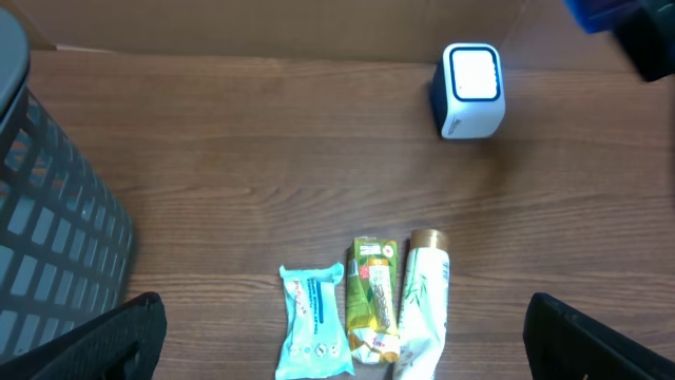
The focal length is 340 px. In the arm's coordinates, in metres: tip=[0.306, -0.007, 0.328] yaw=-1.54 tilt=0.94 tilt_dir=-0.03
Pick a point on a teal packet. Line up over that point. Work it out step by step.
Teal packet: at (314, 358)
Going straight down, the gripper lands at: (314, 354)
Error right in the picture ≈ 0.000 m
Error up in the picture ≈ -0.004 m
Picture right, in the arm's axes = (cos(yaw), sin(yaw)) = (cos(-1.54), sin(-1.54)) = (0.031, -1.000)
Picture up, in the arm's axes = (-sin(yaw), cos(yaw)) = (1.000, 0.031)
Move = error right * picture right + error up * picture up = 0.000 * (0.031, -1.000) + (-0.004) * (1.000, 0.031) = (-0.004, 0.000) m
Target = tip + move = (0.306, -0.007) + (-0.004, 0.000) = (0.302, -0.007) m
Length of the move = sqrt((-0.004)^2 + 0.000^2) = 0.004 m
Lined up before the move (within 0.02 m)? 0.004 < 0.02, so yes
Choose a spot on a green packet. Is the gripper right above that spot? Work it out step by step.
Green packet: at (373, 253)
Going straight down, the gripper lands at: (314, 354)
Error right in the picture ≈ 0.063 m
Error up in the picture ≈ 0.106 m
Picture right, in the arm's axes = (cos(yaw), sin(yaw)) = (cos(-1.54), sin(-1.54)) = (0.031, -1.000)
Picture up, in the arm's axes = (-sin(yaw), cos(yaw)) = (1.000, 0.031)
Move = error right * picture right + error up * picture up = 0.063 * (0.031, -1.000) + 0.106 * (1.000, 0.031) = (0.108, -0.060) m
Target = tip + move = (0.306, -0.007) + (0.108, -0.060) = (0.414, -0.067) m
Length of the move = sqrt(0.108^2 + (-0.060)^2) = 0.124 m
Lined up (within 0.02 m)? 0.124 >= 0.02, so no
